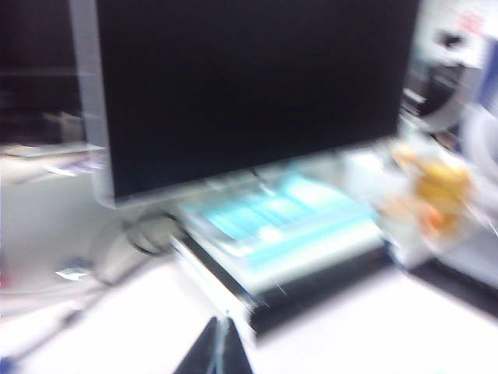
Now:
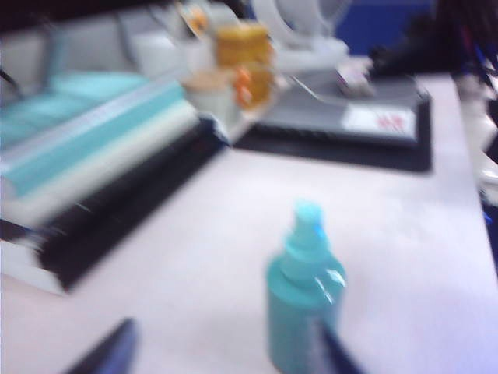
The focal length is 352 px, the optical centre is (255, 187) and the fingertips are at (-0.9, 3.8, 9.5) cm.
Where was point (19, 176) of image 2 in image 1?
[253, 259]
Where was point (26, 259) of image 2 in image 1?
[242, 314]
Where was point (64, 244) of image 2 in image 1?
[265, 312]
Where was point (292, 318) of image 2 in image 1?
out of view
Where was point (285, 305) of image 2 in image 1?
out of view
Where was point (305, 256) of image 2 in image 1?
out of view
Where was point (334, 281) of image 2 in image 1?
out of view
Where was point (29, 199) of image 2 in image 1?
[254, 275]
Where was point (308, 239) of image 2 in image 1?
out of view
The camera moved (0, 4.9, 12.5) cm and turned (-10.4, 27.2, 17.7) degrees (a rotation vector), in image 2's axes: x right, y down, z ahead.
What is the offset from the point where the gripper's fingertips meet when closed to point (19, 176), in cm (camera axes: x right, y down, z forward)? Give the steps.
Match in image 1: (253, 259)
Lens distortion: small
Corrected for the turn = (253, 259) rotated by (10.4, -27.2, -17.7) degrees = (91, 223)
Shift in x = 91 - 19 = 72 px
Pixels from centre = 91 - 255 = -164 px
Depth = (focal length × move right - pixels from centre × move ahead) / shift = (352 × 0 - (-164) × 12.5) / 72 = (0 - (-2050)) / 72 = 2050 / 72 = 28.5 cm
Right of the camera = (x - centre x) × depth / focal length = (19 - 255) × 28.5 / 352 = -19.1 cm
Down from the camera = (y - centre y) × depth / focal length = (176 - 187) × 28.5 / 352 = -0.9 cm
Offset = (right, down, depth) - fingertips = (-19.1, -0.9, 28.5) - (-0.9, 3.8, 9.5) = (-18.2, -4.7, 19.0) cm
Between the fingers? no
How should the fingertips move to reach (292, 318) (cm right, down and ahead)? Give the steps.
Match in image 1: out of view, so can't triangulate
Estimated depth ≈ 19.7 cm
Right of the camera = (x - centre x) × depth / focal length = (292 - 255) × 19.7 / 352 = 2.1 cm
Down from the camera = (y - centre y) × depth / focal length = (318 - 187) × 19.7 / 352 = 7.3 cm
Offset = (right, down, depth) - fingertips = (2.1, 7.3, 19.7) - (-0.9, 3.8, 9.5) = (3.0, 3.5, 10.2) cm
Between the fingers? no
